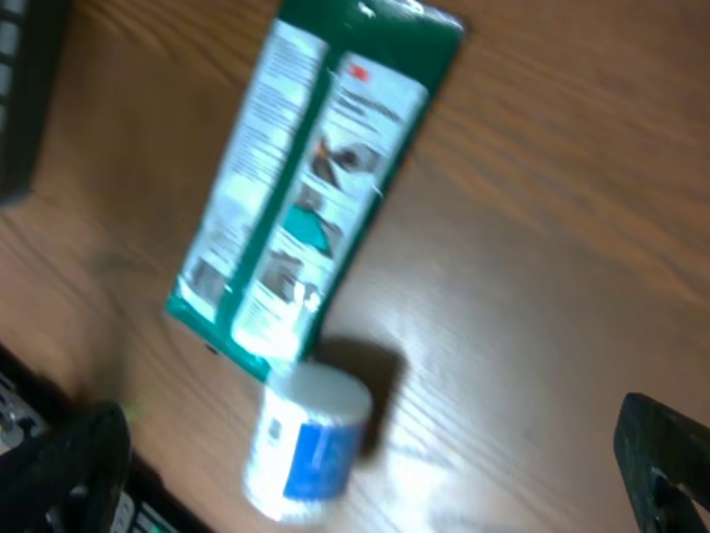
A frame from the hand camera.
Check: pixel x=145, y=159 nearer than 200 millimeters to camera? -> no
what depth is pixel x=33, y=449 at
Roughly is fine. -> approximately 73 millimeters
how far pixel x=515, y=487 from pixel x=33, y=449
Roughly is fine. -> approximately 327 millimeters
